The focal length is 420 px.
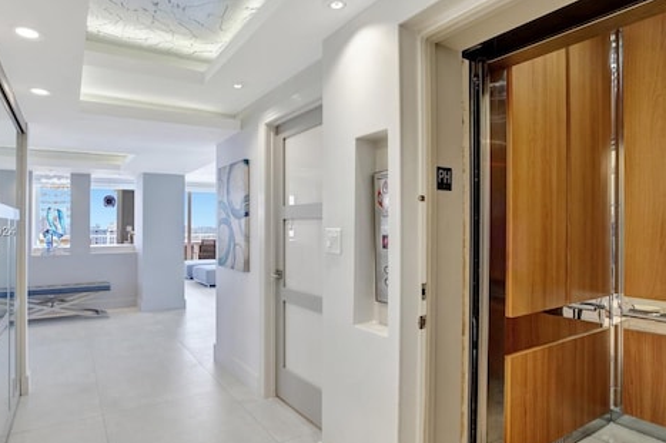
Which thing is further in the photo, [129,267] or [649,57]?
[129,267]

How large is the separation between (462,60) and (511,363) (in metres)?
1.57

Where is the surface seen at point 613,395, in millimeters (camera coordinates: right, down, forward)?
(1845, 1160, 2983)

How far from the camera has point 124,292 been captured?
677 cm

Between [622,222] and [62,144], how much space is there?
5.16 m

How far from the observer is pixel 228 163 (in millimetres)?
4007

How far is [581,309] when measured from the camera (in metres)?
2.79

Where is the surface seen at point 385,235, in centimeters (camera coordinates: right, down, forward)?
(25, 7, 208)

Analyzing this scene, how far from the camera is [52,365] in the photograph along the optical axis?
12.4 ft

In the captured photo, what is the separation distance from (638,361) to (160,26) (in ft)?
12.0

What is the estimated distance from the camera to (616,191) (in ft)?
9.52

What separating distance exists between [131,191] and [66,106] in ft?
25.9

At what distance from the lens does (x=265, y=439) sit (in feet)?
8.54

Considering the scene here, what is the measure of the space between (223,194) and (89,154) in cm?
317

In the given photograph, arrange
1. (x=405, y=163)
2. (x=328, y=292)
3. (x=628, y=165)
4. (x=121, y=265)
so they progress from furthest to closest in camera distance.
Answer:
(x=121, y=265), (x=628, y=165), (x=328, y=292), (x=405, y=163)

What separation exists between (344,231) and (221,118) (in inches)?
81.2

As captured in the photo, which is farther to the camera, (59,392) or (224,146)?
(224,146)

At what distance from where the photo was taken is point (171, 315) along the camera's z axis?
616cm

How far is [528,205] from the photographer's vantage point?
2336 mm

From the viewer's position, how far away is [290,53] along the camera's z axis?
2.48 m

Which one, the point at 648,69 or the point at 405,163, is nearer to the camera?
the point at 405,163

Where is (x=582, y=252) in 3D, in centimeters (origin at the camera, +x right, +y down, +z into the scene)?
(148, 19, 271)

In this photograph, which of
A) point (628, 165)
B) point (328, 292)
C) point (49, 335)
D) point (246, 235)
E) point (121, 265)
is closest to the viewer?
point (328, 292)
